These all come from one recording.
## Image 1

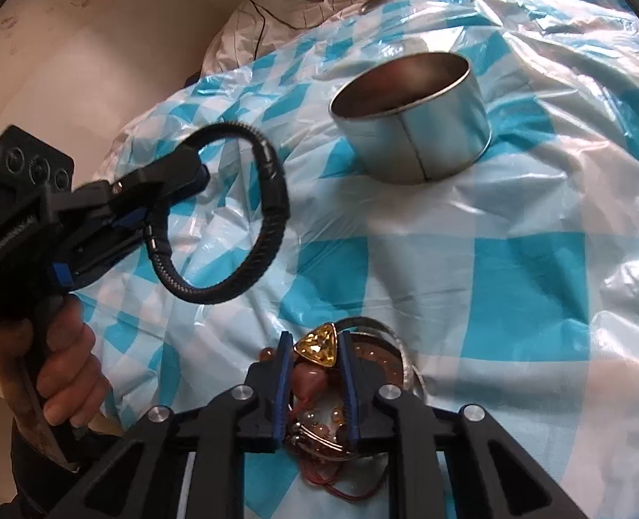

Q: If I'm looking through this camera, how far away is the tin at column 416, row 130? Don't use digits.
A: twelve centimetres
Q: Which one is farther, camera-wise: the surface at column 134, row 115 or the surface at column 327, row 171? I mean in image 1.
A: the surface at column 134, row 115
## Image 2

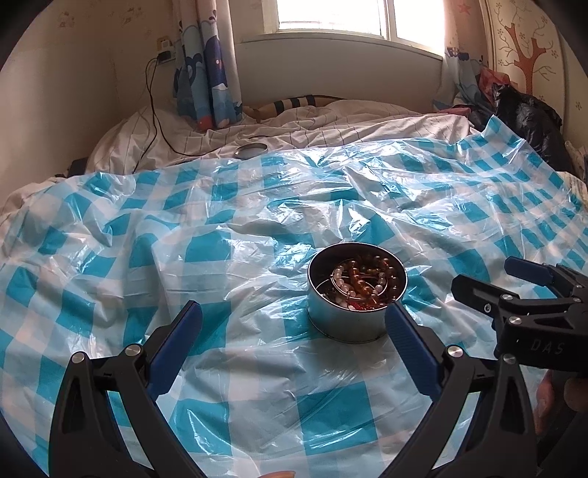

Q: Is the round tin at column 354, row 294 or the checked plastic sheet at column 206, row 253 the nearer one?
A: the round tin
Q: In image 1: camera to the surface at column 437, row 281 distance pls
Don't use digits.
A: twelve centimetres
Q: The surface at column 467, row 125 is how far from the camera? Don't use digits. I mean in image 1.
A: twelve centimetres
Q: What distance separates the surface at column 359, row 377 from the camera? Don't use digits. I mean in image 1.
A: nine centimetres
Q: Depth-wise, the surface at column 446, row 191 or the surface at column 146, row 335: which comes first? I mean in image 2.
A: the surface at column 146, row 335
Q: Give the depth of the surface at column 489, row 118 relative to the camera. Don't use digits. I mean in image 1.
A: fourteen centimetres
